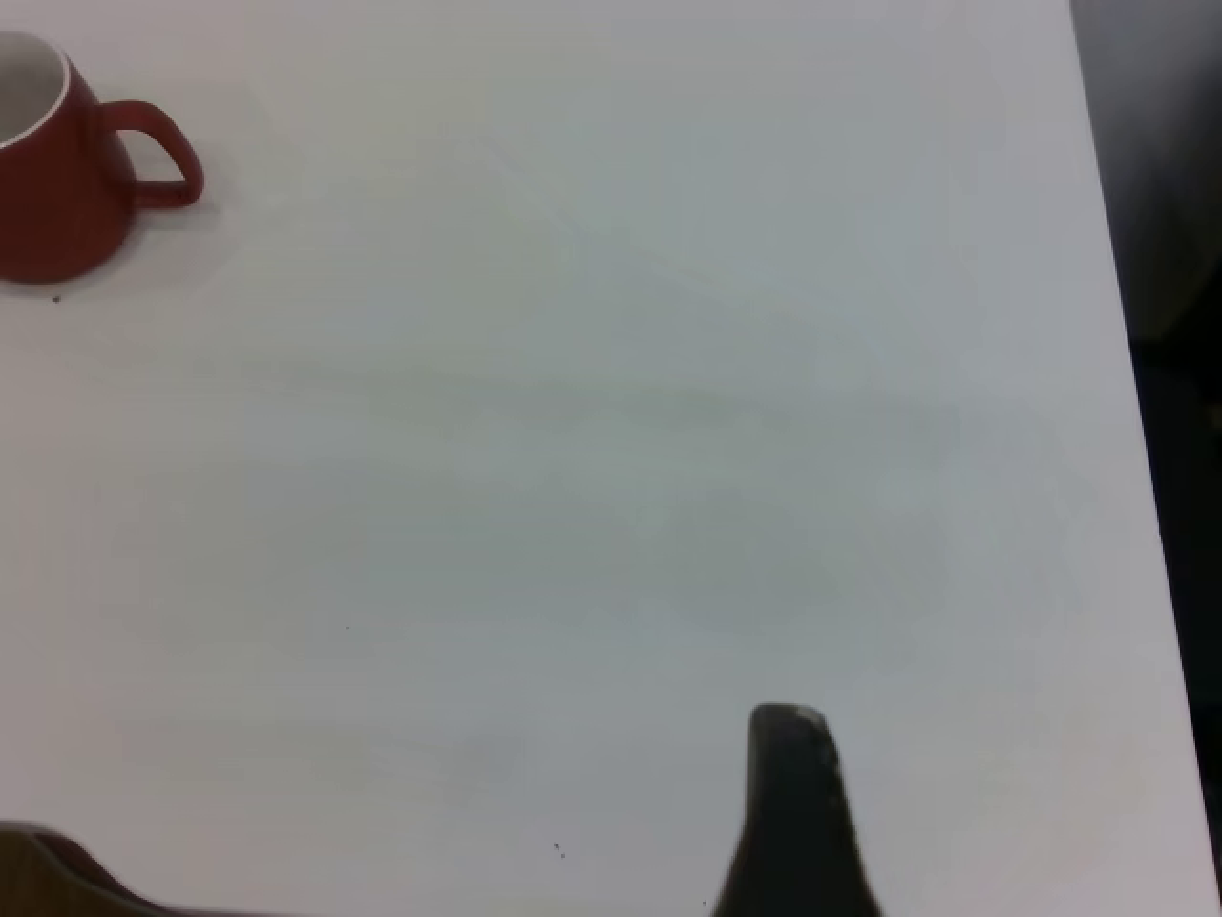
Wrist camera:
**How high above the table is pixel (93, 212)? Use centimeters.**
Its height is 3.5 cm.

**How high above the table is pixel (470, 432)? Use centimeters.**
It's 0.0 cm up.

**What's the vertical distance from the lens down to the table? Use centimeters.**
The camera is at 46.7 cm.

